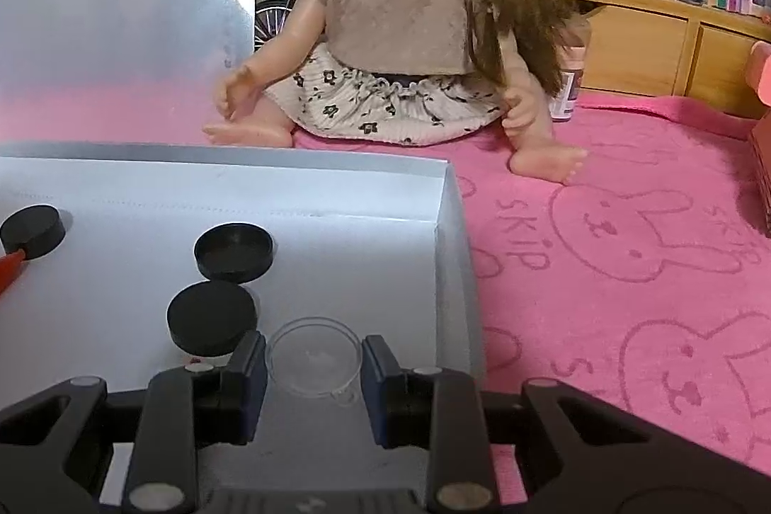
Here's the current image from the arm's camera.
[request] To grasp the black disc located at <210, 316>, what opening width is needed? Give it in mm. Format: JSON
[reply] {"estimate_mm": 34}
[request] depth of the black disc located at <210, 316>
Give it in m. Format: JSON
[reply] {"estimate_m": 0.194}
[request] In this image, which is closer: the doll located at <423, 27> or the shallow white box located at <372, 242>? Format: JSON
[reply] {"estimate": "shallow white box"}
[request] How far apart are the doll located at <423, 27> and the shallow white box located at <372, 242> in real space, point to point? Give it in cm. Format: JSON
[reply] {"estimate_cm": 14.2}
